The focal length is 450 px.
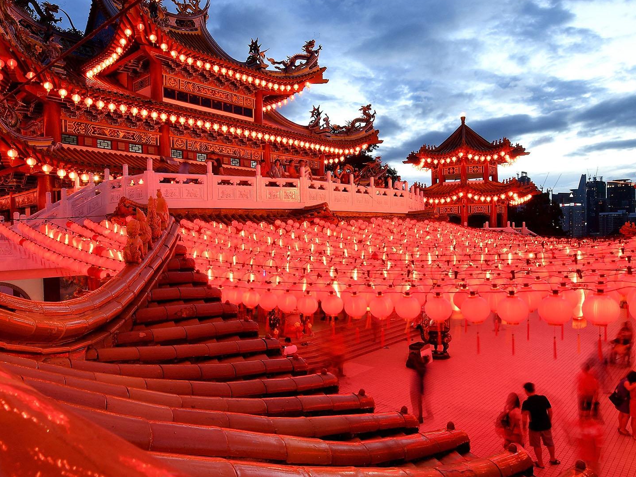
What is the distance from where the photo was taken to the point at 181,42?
20559 millimetres

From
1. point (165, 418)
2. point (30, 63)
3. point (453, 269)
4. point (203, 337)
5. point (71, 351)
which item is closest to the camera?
point (165, 418)

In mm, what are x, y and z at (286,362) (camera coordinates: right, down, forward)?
(-334, 1307, 4671)

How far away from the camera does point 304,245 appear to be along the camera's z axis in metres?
10.5

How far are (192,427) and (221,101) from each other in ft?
71.0

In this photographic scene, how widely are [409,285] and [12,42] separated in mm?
14897

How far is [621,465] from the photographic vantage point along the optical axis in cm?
640

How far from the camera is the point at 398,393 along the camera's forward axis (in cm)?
929

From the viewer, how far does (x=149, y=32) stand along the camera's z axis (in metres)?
17.6

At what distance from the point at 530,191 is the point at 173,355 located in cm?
3292

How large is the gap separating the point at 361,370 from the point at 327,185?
7827mm

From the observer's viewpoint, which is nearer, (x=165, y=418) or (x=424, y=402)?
(x=165, y=418)

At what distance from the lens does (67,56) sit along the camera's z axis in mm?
18460

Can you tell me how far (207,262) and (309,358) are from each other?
451cm

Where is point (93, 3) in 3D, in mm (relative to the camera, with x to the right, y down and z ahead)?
(-10391, -10804, 21726)

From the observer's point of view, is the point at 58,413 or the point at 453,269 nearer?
the point at 58,413

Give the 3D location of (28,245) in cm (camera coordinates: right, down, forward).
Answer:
(-651, 17, 1013)

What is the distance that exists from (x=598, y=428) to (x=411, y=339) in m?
6.15

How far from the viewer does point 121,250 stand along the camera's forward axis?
24.9 feet

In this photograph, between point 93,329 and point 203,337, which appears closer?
point 93,329

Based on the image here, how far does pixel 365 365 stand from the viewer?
11229 mm

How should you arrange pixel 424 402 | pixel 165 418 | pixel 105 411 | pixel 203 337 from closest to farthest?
pixel 105 411
pixel 165 418
pixel 203 337
pixel 424 402

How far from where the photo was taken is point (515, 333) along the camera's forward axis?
46.8ft
